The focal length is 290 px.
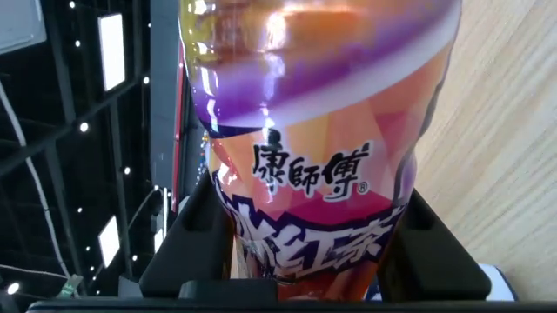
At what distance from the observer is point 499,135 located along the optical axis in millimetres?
191

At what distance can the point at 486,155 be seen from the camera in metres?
0.196
